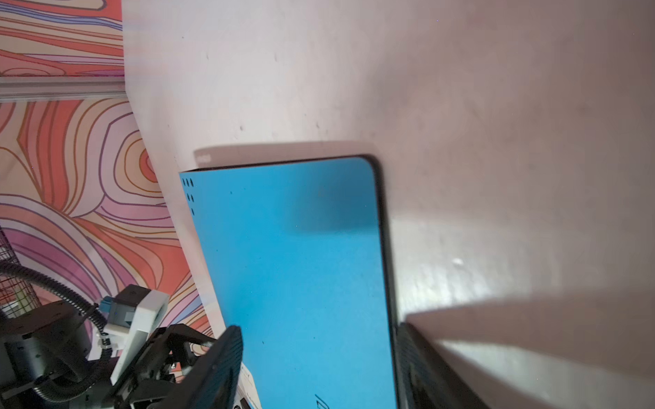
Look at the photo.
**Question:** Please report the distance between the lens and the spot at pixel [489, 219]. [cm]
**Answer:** 6.3 cm

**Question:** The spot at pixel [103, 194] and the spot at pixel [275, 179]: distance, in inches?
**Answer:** 26.7 in

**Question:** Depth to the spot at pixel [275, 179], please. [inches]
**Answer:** 4.7 in

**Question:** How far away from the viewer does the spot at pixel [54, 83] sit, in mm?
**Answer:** 478 mm

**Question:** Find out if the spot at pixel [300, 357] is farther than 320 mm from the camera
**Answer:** no

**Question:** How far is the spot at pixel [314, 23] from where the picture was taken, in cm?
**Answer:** 8.3 cm

